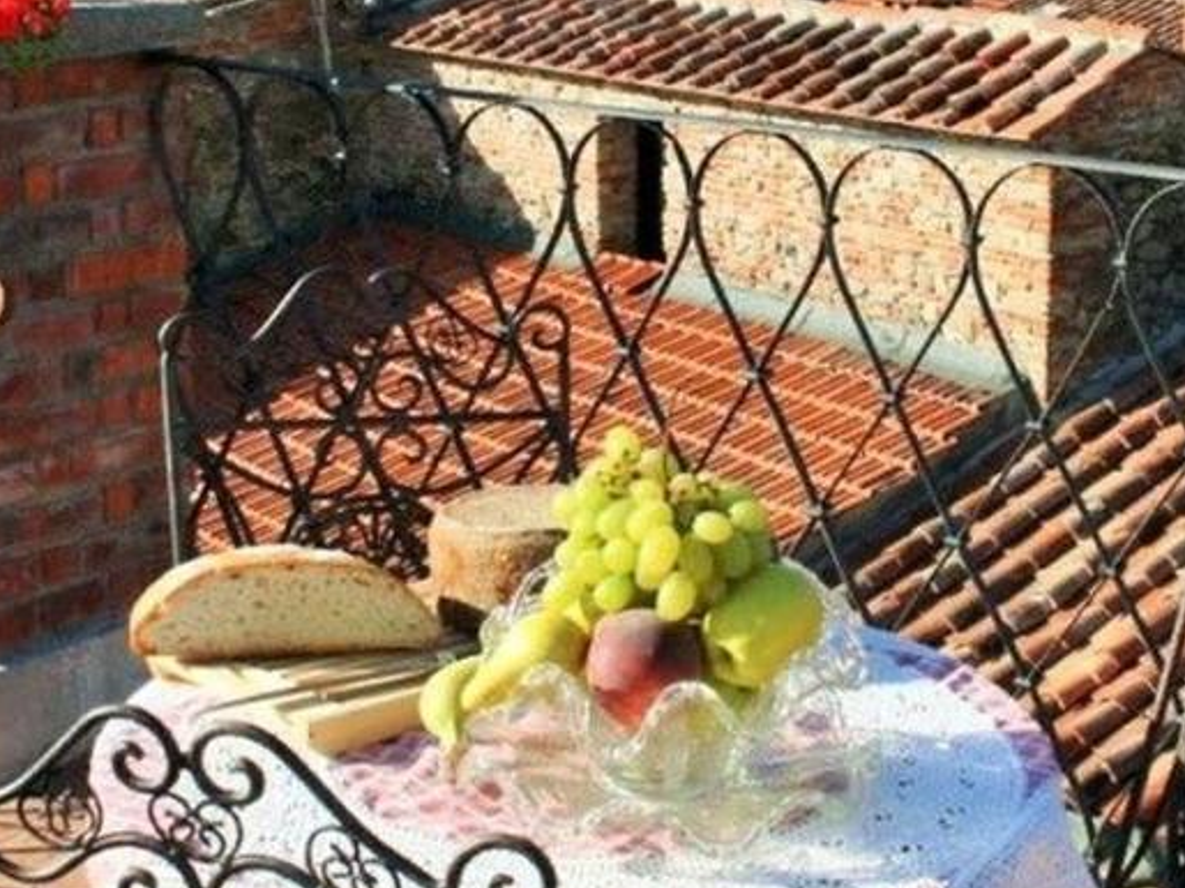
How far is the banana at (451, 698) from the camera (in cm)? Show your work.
Endpoints: (480, 655), (439, 749)
Physical size ~ 9.4 cm
Apparent size = sqrt((480 - 439)**2 + (749 - 655)**2) = 103 px
Focal length ~ 2400 px
Distance from the camera = focal length * physical size / apparent size = 2400 * 9.4 / 103 = 219.0 cm
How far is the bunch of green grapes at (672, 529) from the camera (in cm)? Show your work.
Endpoints: (550, 558), (776, 558)
Physical size ~ 20.7 cm
Apparent size = 776 - 550 = 226 px
Distance from the camera = focal length * physical size / apparent size = 2400 * 20.7 / 226 = 219.8 cm
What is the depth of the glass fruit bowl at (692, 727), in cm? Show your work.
Endpoints: (450, 771), (864, 666)
Physical size ~ 39.0 cm
Apparent size = sqrt((864 - 450)**2 + (771 - 666)**2) = 427 px
Distance from the camera = focal length * physical size / apparent size = 2400 * 39.0 / 427 = 219.2 cm
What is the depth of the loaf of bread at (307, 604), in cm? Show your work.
Endpoints: (128, 625), (432, 607)
Physical size ~ 32.0 cm
Apparent size = sqrt((432 - 128)**2 + (625 - 607)**2) = 305 px
Distance from the camera = focal length * physical size / apparent size = 2400 * 32.0 / 305 = 251.8 cm
